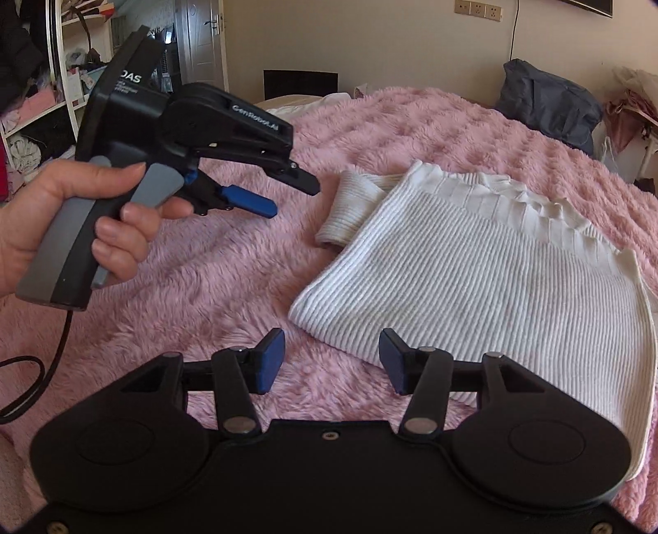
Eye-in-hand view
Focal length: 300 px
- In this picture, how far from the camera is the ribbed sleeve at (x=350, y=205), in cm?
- 29.2 centimetres
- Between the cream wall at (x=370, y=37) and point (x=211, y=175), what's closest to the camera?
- Point (x=211, y=175)
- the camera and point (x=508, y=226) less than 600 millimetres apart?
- Yes
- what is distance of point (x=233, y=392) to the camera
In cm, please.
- 6.8 centimetres
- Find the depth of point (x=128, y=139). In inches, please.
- 6.1 inches
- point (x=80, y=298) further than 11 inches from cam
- No
